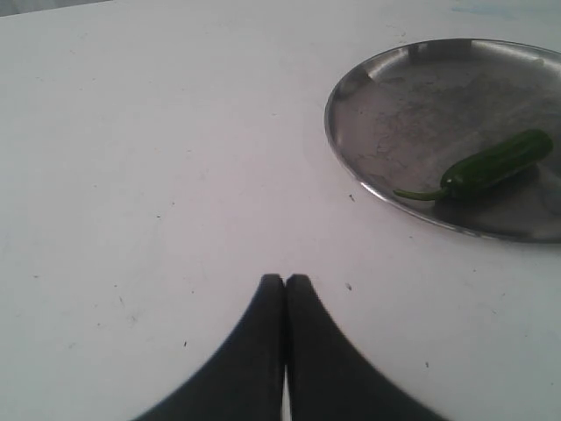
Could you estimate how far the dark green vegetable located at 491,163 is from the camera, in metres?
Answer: about 0.294 metres
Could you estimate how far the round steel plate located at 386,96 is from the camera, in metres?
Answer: about 0.392 metres
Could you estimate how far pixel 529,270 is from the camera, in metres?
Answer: about 0.255 metres
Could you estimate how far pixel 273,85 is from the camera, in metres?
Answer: about 0.426 metres
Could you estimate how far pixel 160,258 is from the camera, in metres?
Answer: about 0.280 metres
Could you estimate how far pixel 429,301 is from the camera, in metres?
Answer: about 0.245 metres
